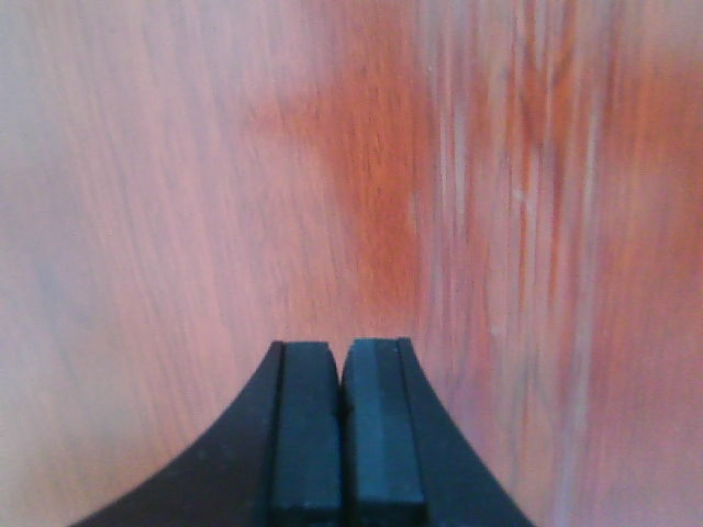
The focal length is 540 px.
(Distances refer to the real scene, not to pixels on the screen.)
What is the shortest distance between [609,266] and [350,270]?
0.314 ft

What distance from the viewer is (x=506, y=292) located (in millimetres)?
208

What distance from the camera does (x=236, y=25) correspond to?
0.168m

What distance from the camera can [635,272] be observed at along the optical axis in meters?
0.204

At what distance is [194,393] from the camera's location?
0.226 meters

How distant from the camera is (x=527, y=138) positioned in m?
0.183

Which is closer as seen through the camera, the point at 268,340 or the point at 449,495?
the point at 449,495

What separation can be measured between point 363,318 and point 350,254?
0.029m

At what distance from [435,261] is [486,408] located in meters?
0.071

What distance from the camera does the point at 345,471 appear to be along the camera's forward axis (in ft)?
0.245

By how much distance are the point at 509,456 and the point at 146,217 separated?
0.593 ft

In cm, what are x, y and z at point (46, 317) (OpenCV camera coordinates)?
(-11.1, 2.9, 20.7)

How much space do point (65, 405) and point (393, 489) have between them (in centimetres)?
20.1

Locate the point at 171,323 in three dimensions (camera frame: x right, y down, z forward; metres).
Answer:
(-0.065, 0.033, 0.212)

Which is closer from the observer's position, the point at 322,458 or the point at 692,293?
the point at 322,458

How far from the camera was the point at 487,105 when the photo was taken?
18.0 centimetres

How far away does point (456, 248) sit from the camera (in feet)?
0.664

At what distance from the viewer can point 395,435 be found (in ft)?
0.255

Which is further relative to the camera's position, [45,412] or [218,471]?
[45,412]

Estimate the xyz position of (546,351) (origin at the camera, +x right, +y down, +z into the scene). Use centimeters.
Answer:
(8.3, 4.5, 21.8)

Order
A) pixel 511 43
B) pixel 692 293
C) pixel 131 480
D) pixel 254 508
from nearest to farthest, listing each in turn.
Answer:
1. pixel 254 508
2. pixel 511 43
3. pixel 692 293
4. pixel 131 480

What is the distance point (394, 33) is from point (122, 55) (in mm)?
85

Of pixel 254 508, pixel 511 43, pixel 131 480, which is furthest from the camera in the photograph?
pixel 131 480
